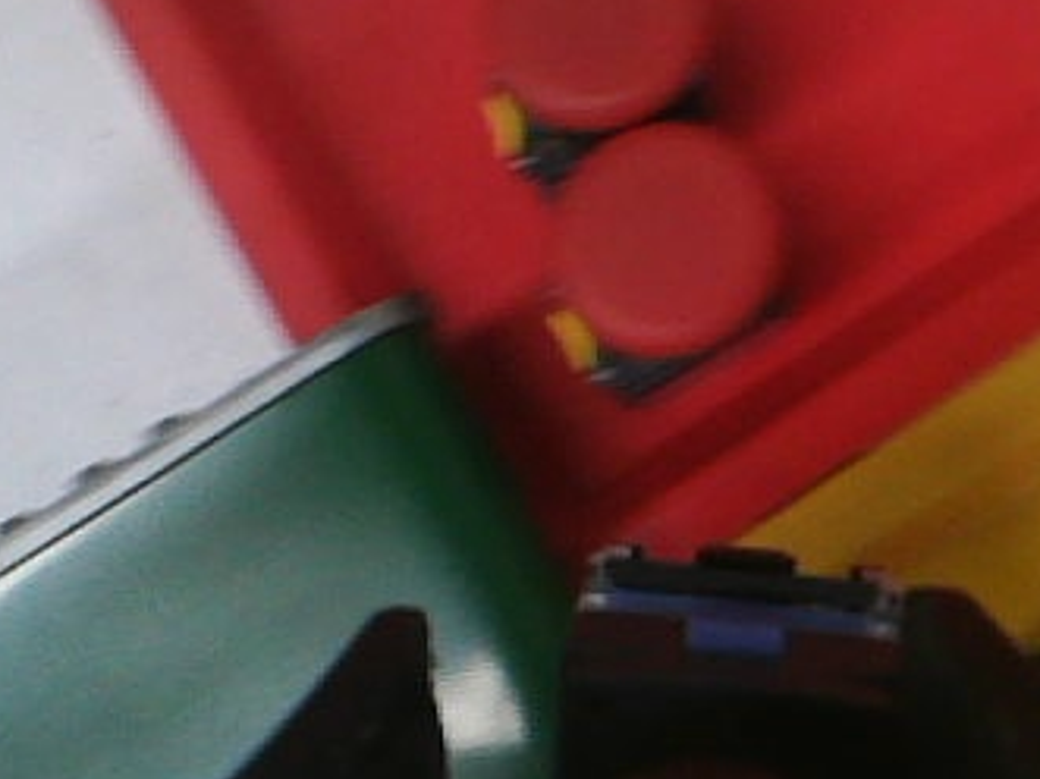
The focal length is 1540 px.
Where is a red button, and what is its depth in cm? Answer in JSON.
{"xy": [670, 240], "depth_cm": 24.6}
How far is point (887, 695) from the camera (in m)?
0.109
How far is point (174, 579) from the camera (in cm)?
24.3
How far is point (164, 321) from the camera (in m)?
0.325
